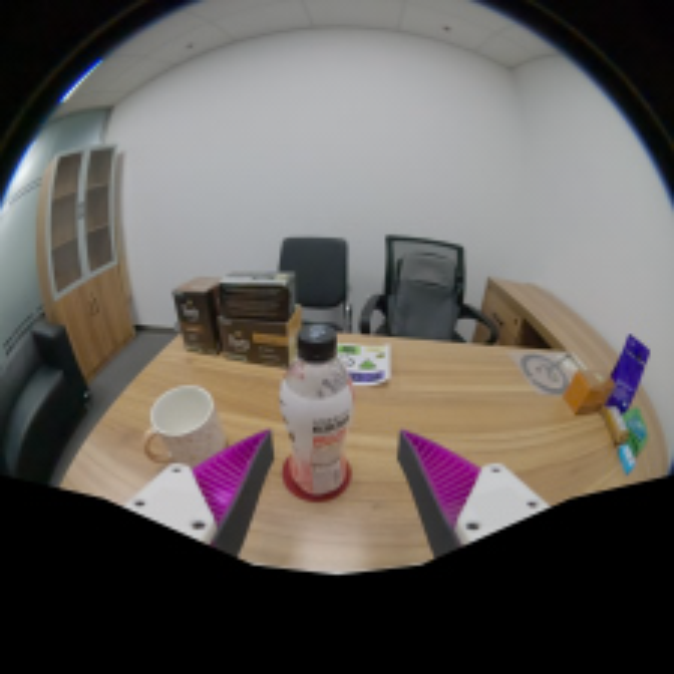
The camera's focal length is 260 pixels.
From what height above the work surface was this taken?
31.1 centimetres
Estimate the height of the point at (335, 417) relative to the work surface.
15.6 centimetres
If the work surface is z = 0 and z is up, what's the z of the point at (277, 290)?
15.5 centimetres
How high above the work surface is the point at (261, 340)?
5.6 centimetres
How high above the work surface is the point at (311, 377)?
19.0 centimetres
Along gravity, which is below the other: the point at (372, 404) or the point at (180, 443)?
The point at (372, 404)
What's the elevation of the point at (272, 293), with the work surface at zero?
15.0 centimetres
